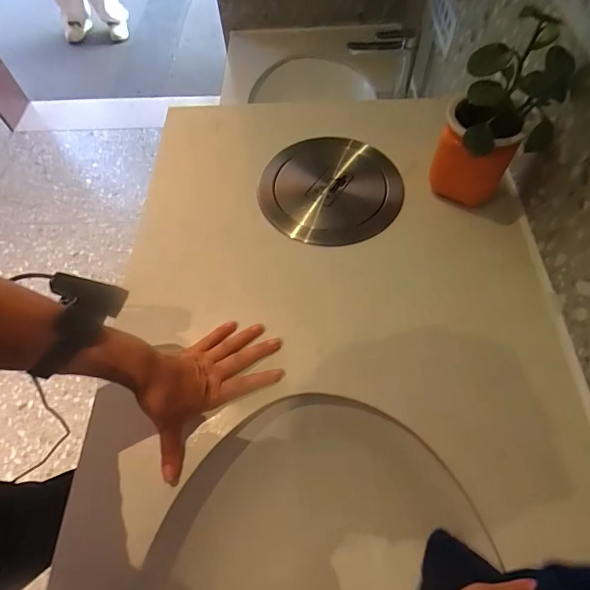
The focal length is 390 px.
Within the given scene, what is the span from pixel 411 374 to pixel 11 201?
6.195 ft

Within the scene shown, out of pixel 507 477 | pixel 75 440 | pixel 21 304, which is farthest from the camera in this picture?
pixel 75 440

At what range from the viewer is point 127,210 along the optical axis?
5.235ft

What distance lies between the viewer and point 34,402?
1.221 m

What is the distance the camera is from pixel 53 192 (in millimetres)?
1635

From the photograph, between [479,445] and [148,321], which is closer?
[479,445]

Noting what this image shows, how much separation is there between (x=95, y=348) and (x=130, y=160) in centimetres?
161.7

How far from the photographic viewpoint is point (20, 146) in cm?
174.8

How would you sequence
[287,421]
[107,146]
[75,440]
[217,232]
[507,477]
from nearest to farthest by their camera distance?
[507,477], [287,421], [217,232], [75,440], [107,146]

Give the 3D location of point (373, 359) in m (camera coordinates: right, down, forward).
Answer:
(0.097, 0.080, 0.478)

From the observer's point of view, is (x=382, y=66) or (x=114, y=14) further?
(x=114, y=14)

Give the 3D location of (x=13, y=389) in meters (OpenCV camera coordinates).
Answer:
(-0.903, 0.304, 1.236)

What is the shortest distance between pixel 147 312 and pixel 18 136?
179.9 centimetres

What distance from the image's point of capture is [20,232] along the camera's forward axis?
1552mm

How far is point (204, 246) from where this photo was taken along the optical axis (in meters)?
1.069

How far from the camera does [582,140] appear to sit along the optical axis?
45.0cm

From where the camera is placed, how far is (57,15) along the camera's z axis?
214.7 centimetres

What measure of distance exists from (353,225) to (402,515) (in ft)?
1.345

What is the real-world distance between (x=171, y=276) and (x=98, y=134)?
1080 millimetres

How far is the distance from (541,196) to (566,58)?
0.173 meters

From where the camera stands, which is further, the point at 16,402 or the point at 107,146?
the point at 107,146

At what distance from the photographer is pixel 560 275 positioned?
495 millimetres

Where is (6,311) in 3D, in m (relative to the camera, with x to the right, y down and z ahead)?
(-0.240, 0.014, 0.320)
